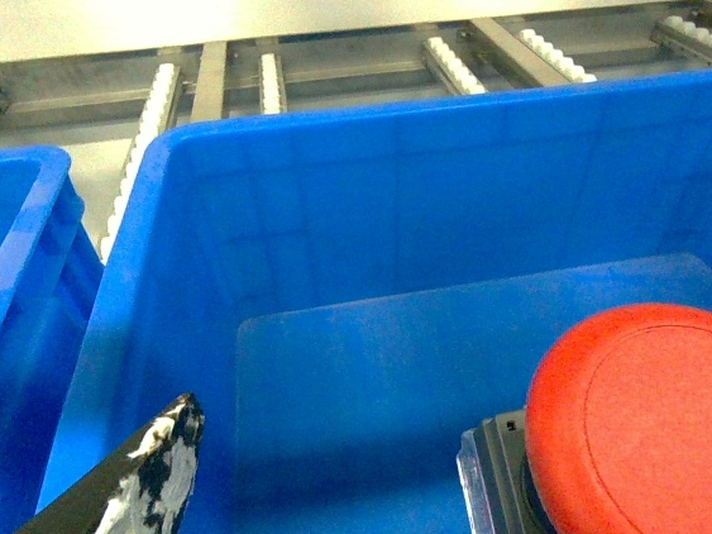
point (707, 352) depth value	9.5 cm
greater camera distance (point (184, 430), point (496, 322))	point (496, 322)
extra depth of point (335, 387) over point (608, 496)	27.4 cm
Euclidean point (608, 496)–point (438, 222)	29.4 cm
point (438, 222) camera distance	36.5 cm
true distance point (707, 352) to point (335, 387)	28.1 cm
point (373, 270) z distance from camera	38.8 cm
